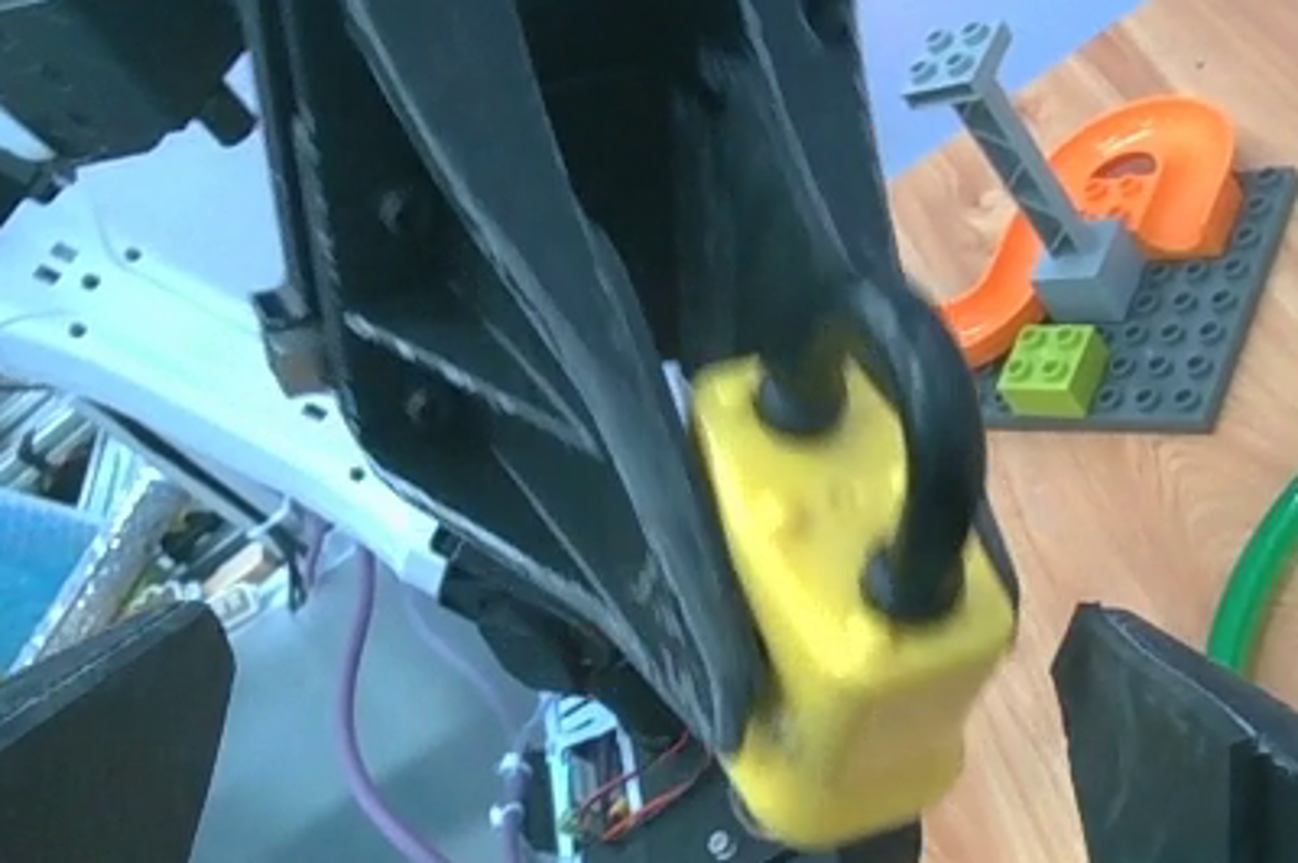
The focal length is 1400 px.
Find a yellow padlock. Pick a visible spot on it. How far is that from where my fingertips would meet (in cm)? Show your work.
Where the fingertips would meet: at (624, 641), depth ≈ 14.9 cm
Yellow padlock: at (842, 764), depth ≈ 15.0 cm
Forward = object depth − fingertip depth = 15.0 − 14.9 = 0.1 cm
Right of the fingertips ≈ 2.3 cm
Down from the fingertips ≈ 1.3 cm
Straight-line distance = √(forward² + right² + down²) = √(0.1² + 2.3² + 1.3²) = 2.6 cm
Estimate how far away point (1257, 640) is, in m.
0.457
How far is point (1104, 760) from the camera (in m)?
0.132
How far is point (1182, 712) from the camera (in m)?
0.110
